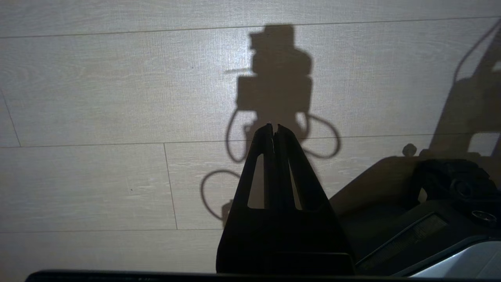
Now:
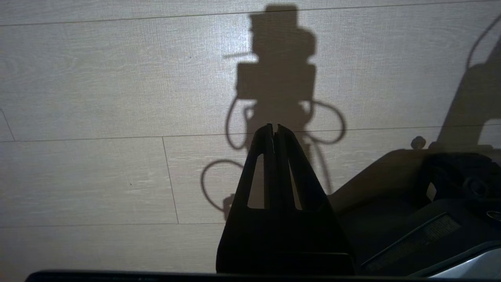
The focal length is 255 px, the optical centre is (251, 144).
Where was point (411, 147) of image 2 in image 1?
[402, 154]
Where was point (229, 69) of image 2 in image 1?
[229, 79]
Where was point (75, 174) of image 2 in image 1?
[77, 180]
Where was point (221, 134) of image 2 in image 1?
[221, 140]
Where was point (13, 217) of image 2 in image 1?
[14, 223]
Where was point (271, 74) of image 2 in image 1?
[268, 84]
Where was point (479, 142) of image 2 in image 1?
[468, 150]
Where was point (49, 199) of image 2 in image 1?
[50, 205]
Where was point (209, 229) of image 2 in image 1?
[208, 235]
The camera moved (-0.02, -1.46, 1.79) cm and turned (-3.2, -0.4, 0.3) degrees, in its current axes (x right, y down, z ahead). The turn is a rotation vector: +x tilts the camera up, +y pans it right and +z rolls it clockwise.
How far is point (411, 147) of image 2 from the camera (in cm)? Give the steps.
Match in image 1: (402, 154)
Lens distortion: small
Without the rotation = (402, 154) rotated by (3.2, 0.4, -0.3) degrees = (404, 139)
Shift in y = 139 - 147 = -8 px, too small to triangulate
Estimated depth ≈ 45.8 cm
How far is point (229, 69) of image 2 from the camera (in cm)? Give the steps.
Match in image 1: (229, 79)
Lens distortion: small
Without the rotation = (229, 79) rotated by (3.2, 0.4, -0.3) degrees = (230, 64)
Shift in y = 64 - 69 = -5 px, too small to triangulate
Estimated depth ≈ 41.6 cm
